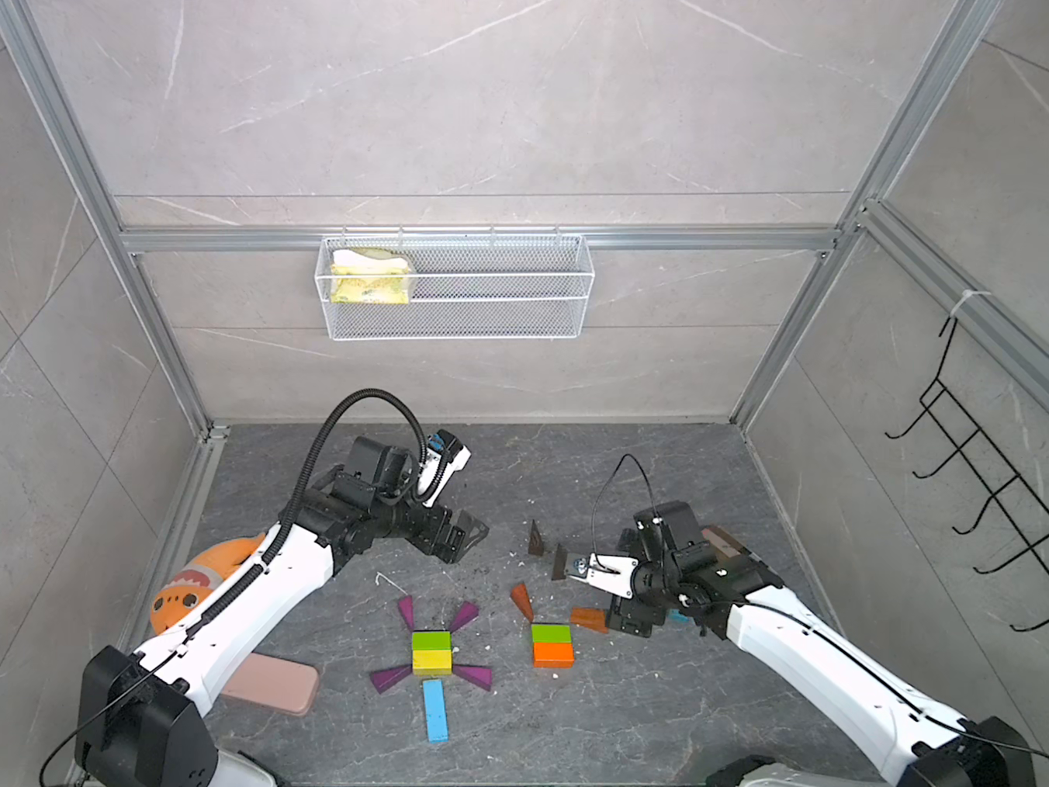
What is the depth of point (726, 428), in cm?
126.0
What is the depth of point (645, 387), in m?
1.197
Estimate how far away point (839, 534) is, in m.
0.983
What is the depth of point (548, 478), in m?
1.136
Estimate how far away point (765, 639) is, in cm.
53.2
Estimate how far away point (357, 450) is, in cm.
61.1
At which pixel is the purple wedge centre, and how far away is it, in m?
(481, 677), 0.859 m
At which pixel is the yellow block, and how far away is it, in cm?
(424, 663), 86.4 cm
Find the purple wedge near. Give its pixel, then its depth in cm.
(382, 678), 86.0 cm
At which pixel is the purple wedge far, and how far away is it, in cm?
(468, 611), 93.2 cm
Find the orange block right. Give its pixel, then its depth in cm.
(557, 656), 87.7 cm
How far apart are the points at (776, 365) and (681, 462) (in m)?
0.259
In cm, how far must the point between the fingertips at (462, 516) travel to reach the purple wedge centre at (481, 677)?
26.0
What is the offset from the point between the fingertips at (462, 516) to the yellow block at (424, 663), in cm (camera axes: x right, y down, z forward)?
-5.7, 23.0, 7.3
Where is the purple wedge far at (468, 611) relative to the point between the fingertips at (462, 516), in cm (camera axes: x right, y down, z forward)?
1.4, 16.9, 14.0
